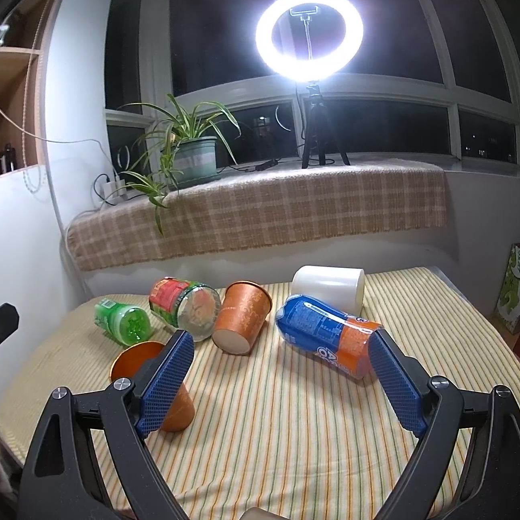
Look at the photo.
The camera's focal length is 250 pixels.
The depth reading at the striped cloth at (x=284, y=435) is 19.3 centimeters.
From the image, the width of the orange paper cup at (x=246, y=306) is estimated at 5.6 centimeters.
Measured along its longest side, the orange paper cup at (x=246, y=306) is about 9.9 centimeters.
